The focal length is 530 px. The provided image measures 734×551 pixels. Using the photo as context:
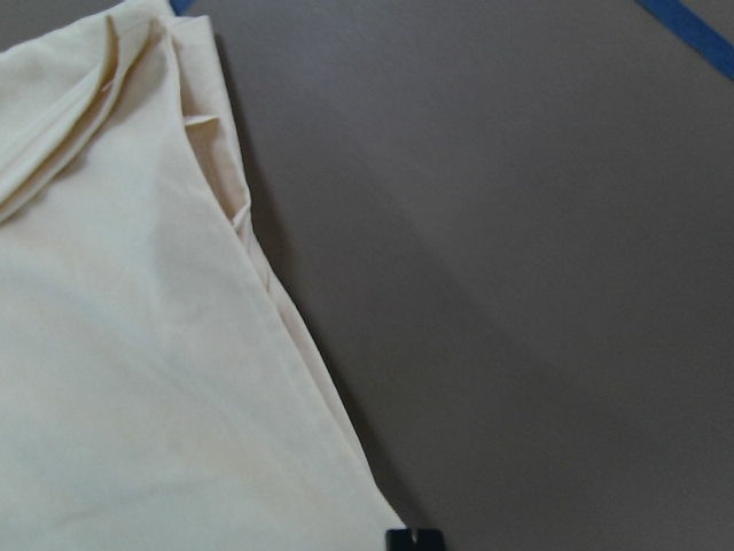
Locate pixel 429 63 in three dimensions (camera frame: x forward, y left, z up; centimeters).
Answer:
(21.8, -2.5, 8.6)

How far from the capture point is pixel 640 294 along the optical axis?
0.20 meters

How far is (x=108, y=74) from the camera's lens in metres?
0.24

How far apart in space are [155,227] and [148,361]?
5.6cm

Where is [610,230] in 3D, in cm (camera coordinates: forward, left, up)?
(20.1, -9.2, 1.7)

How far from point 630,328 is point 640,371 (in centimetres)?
1.6

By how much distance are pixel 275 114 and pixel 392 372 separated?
0.400 feet

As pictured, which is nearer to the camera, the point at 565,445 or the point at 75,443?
the point at 565,445

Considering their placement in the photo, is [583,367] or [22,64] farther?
[22,64]

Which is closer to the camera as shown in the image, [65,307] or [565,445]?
[565,445]

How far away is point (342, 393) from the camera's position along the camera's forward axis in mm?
221

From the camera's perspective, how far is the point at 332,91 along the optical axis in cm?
22.7

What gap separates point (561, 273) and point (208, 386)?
147 mm

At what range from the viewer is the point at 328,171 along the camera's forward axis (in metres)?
0.23

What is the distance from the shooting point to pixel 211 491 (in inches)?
8.42

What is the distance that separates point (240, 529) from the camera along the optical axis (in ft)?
0.69

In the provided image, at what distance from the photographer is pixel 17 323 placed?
0.24m

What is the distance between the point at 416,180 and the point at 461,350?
0.07 metres

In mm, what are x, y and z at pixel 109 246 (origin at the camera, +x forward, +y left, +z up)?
(231, 113, 12)

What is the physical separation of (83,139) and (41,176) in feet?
0.09

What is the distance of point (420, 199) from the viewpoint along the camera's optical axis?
0.22 meters
